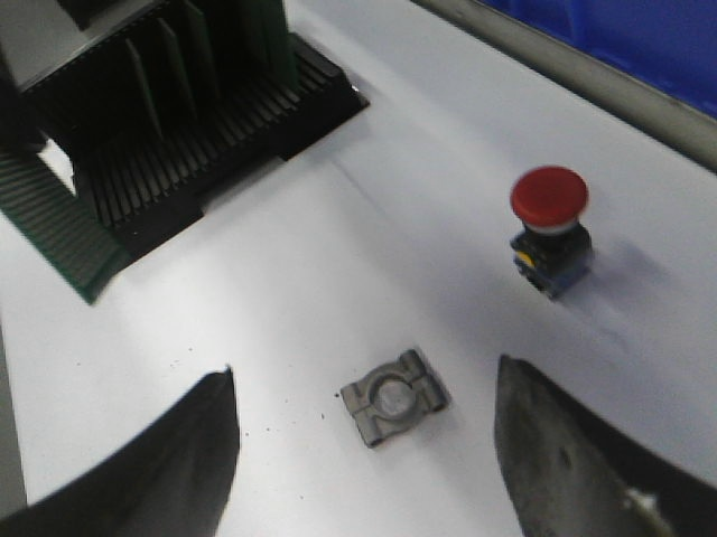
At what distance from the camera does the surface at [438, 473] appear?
299mm
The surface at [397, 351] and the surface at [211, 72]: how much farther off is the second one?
156mm
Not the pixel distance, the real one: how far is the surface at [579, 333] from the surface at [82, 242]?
260mm
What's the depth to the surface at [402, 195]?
418mm
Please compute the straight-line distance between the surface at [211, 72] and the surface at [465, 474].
398mm
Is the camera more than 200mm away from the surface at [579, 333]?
yes
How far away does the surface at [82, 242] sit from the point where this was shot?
205mm
